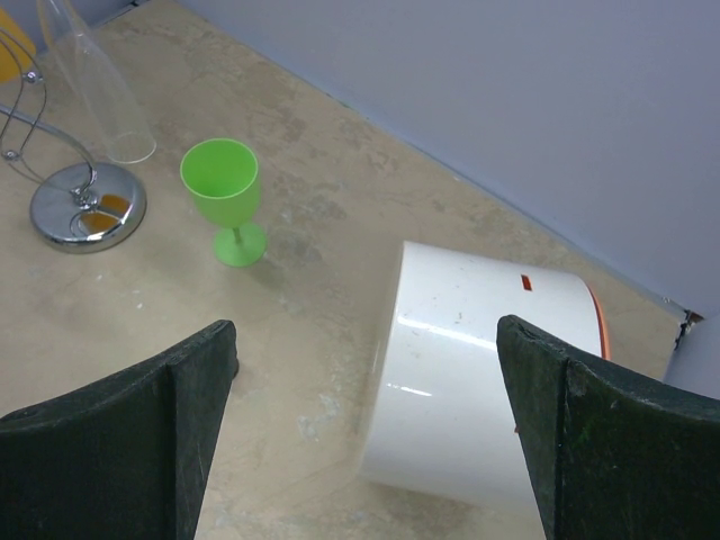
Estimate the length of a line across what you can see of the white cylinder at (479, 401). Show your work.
Actual span ≈ 20.4 cm
Edge pixels: (457, 498), (511, 263)
Span in pixels = sqrt((511 - 457)^2 + (498 - 263)^2) = 241 px
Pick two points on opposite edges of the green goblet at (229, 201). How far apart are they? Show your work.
Actual span ≈ 7.1 cm
Edge pixels: (201, 214), (259, 188)
Span in pixels = sqrt((259 - 201)^2 + (214 - 188)^2) = 64 px
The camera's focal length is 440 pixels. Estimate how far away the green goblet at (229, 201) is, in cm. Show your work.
Depth = focal length * actual span / span in pixels = 440 * 7.1 / 64 = 48.8 cm
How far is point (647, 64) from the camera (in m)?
0.490
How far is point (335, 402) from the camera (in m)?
0.549
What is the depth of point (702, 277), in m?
0.635
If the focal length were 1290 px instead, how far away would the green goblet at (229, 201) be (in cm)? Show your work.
Depth = focal length * actual span / span in pixels = 1290 * 7.1 / 64 = 143.1 cm
